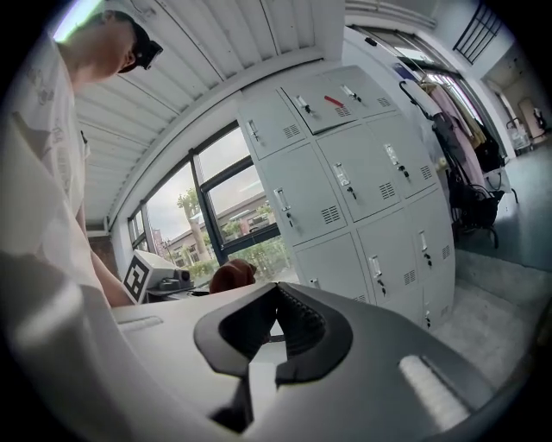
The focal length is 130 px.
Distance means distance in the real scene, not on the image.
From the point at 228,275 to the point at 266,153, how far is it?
2.025ft

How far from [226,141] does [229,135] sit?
0.105 m

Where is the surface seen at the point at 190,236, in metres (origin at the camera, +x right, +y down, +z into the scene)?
(-1.417, 0.271, 1.887)

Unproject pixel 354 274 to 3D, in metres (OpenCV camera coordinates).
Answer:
(0.351, 0.251, 0.513)

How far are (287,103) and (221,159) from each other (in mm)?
1439

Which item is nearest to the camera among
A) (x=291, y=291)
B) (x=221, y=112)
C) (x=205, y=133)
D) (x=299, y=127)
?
(x=291, y=291)

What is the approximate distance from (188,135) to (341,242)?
223.9 centimetres

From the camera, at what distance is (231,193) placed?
5.212 ft

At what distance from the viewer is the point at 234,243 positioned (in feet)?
4.795

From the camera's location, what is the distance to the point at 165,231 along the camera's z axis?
2096 millimetres

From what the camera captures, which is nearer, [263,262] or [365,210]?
[365,210]

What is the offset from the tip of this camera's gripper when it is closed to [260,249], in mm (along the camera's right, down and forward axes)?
(-184, 277, 1318)

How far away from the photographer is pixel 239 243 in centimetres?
145.1

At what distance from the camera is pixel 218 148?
1.715 m

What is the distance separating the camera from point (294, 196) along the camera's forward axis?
1.901 ft

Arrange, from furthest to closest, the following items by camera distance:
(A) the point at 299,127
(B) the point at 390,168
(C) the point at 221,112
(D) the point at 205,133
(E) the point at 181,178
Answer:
(E) the point at 181,178, (D) the point at 205,133, (C) the point at 221,112, (A) the point at 299,127, (B) the point at 390,168

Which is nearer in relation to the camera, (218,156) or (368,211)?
(368,211)

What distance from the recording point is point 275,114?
1.963 feet

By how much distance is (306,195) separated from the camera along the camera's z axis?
56.6 centimetres

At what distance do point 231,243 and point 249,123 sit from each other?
4.067 ft

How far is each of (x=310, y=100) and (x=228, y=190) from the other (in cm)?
135.3

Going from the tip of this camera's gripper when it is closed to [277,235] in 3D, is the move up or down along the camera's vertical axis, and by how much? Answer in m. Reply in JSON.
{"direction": "down", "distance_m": 0.107}

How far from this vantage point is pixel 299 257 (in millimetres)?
574

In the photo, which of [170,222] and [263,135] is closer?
[263,135]

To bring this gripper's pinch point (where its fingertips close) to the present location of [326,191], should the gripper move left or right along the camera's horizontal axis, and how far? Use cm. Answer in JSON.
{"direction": "right", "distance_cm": 22.3}

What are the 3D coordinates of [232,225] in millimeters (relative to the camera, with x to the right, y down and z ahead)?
(-560, 78, 1580)

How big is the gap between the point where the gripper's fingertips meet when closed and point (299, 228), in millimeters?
480
